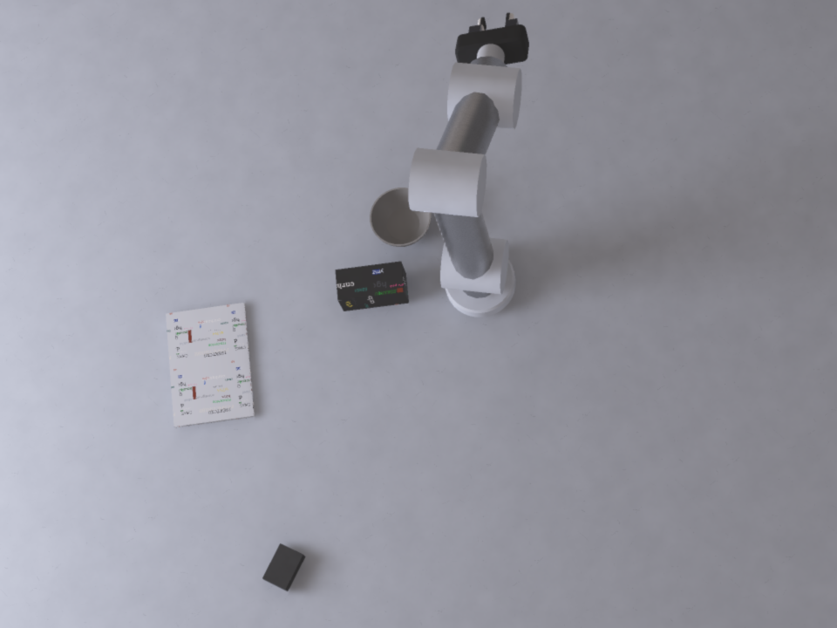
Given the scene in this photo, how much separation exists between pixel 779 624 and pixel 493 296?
2.617 ft

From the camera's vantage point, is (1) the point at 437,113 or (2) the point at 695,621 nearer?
(2) the point at 695,621

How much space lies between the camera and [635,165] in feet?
12.551

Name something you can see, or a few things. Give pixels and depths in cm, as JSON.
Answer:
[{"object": "bowl", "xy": [398, 219], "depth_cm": 384.7}]

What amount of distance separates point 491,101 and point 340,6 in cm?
79.0

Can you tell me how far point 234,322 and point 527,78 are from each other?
74.6 centimetres

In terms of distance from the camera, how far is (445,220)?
3309 millimetres

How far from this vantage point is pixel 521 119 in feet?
12.732

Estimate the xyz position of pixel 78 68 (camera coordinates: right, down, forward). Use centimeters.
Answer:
(-68.8, -49.7, 402.8)

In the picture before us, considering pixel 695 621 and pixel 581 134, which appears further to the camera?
pixel 581 134

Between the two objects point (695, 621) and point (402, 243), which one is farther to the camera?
point (402, 243)

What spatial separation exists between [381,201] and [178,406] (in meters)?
0.553

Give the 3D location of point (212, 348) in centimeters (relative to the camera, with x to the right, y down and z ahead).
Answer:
(-39.5, 6.6, 380.9)

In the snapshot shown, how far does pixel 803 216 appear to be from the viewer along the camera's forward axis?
3.755 m

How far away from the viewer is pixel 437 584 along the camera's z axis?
11.921 feet

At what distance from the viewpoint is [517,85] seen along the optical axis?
3.335 m

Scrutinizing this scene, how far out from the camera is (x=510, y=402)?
3718mm

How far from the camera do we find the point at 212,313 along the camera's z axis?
3.830 metres
